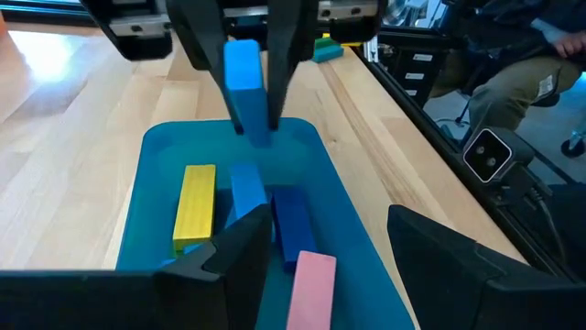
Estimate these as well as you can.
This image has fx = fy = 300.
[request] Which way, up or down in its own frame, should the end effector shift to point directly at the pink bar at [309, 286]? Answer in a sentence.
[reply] Shift down.
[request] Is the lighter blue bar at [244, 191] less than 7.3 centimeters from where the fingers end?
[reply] no
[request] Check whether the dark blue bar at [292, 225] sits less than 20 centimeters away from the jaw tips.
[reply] yes
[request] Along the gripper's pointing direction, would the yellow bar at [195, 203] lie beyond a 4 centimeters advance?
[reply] yes
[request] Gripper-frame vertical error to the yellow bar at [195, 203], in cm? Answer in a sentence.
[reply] You'd move 3.5 centimeters down.
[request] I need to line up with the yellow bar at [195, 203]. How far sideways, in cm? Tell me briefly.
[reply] Estimate: 7.8 centimeters left.
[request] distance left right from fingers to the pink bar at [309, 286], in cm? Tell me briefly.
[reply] About 0.2 centimeters left.
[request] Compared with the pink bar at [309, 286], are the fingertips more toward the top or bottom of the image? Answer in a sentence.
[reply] The fingertips are nearer the top of the image than the pink bar at [309, 286].
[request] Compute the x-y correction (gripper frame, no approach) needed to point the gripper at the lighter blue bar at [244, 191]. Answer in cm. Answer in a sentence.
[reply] It's 4.7 centimeters left and 3.2 centimeters down.
